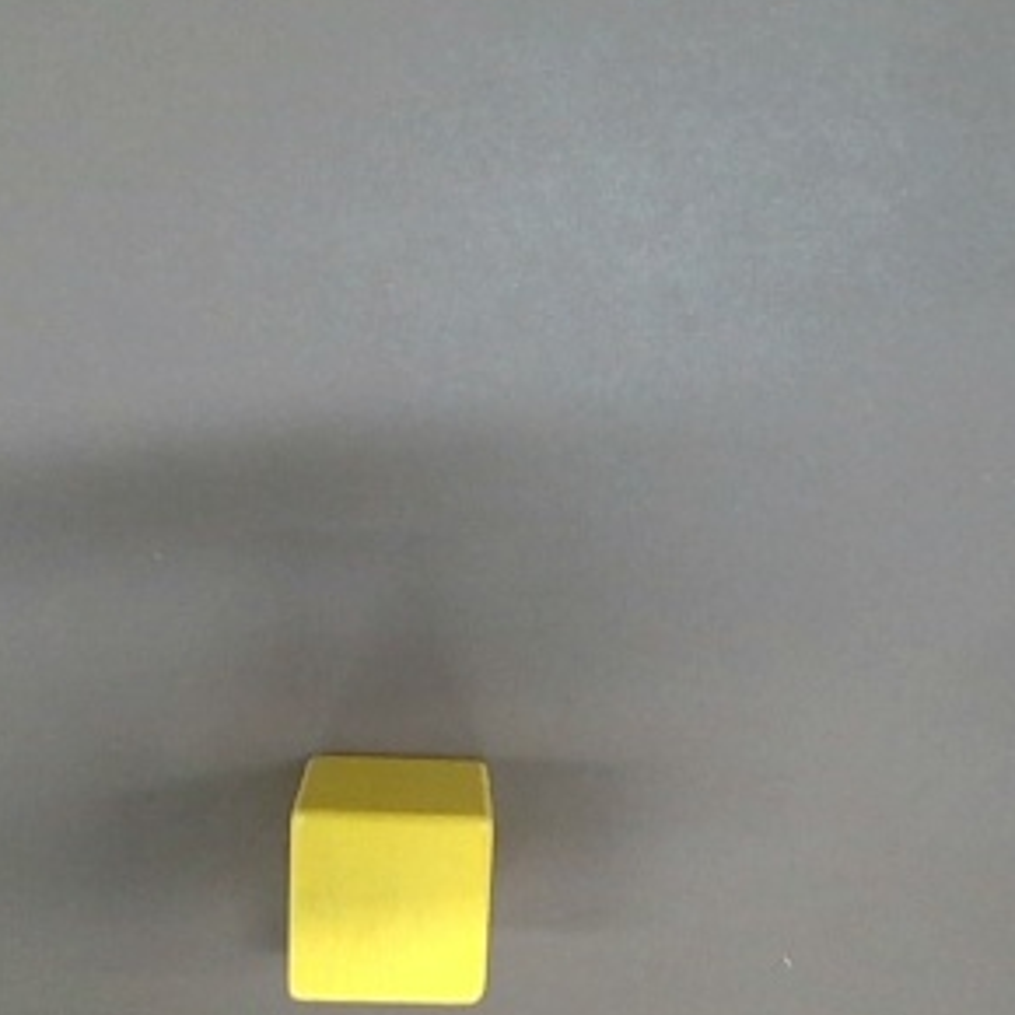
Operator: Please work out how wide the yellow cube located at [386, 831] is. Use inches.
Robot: 1.9 inches
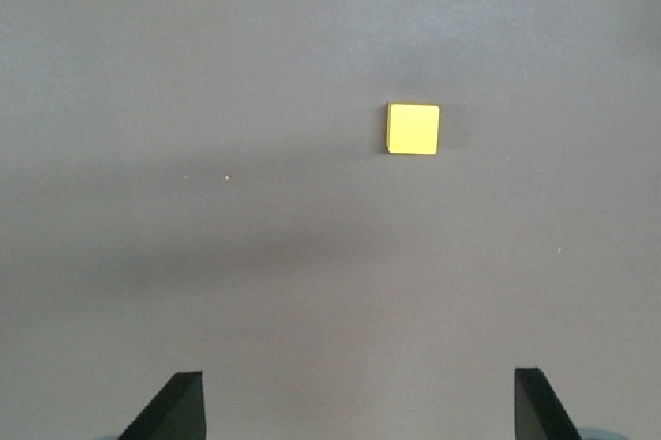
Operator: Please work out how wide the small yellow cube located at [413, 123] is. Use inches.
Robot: 2.1 inches
